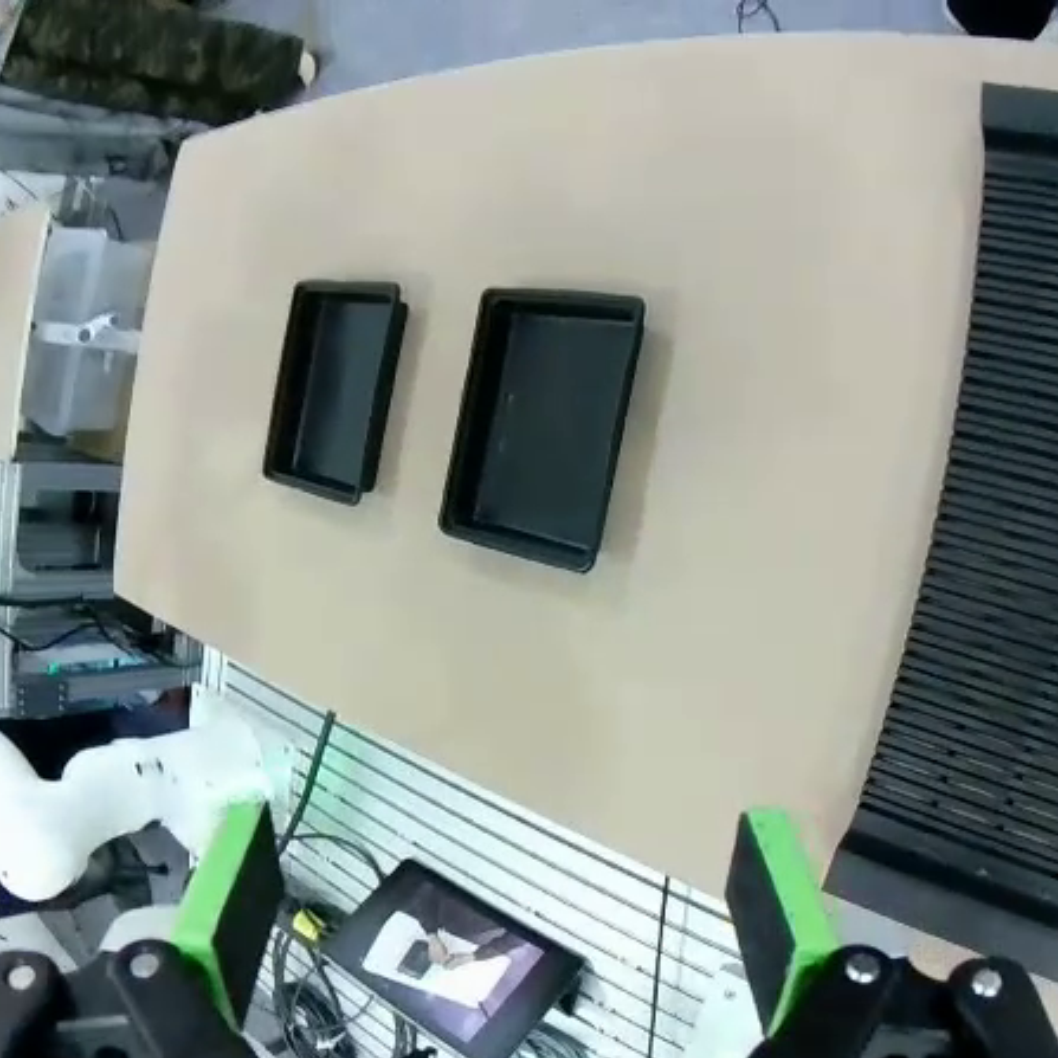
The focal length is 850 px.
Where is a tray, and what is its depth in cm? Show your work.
Position in the image: (552, 353)
Endpoints: (514, 554), (567, 291)
Size in pixels = √((567 − 514)² + (554 − 291)²) = 268 px
Real size ≈ 19.1 cm
Depth = focal length × real size ÷ size in pixels = 850 × 19.1 ÷ 268 = 60.6 cm
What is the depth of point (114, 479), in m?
1.934
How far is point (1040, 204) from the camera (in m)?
0.371
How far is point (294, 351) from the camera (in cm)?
75.8
